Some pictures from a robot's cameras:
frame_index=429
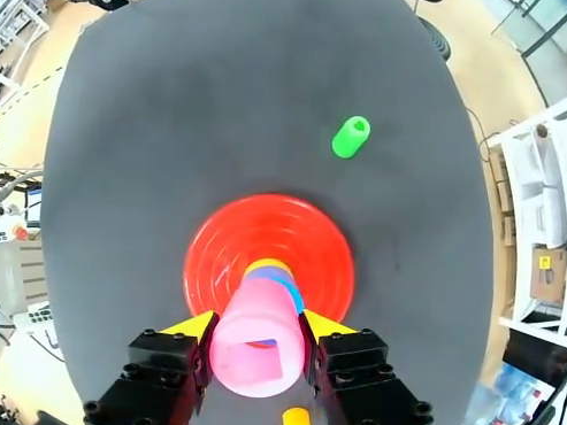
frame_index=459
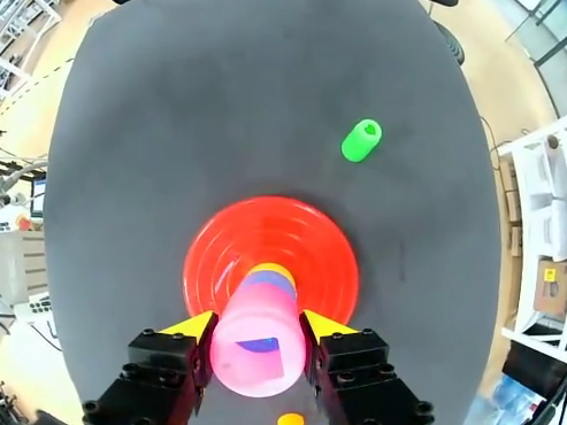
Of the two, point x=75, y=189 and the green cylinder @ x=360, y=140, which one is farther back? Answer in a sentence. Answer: It would be point x=75, y=189.
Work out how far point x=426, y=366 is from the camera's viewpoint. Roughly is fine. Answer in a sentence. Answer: That's 0.22 m.
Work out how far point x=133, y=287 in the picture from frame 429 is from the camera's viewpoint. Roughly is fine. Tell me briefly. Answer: Roughly 0.24 m.
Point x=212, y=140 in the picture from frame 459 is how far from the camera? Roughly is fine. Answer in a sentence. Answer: The depth is 0.25 m.
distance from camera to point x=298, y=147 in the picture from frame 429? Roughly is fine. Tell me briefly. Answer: Roughly 0.26 m from the viewpoint.
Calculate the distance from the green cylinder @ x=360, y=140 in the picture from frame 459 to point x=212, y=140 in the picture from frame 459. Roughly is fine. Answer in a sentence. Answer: The distance is about 0.15 m.
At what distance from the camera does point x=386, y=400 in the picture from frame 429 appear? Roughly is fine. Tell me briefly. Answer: Roughly 0.05 m.
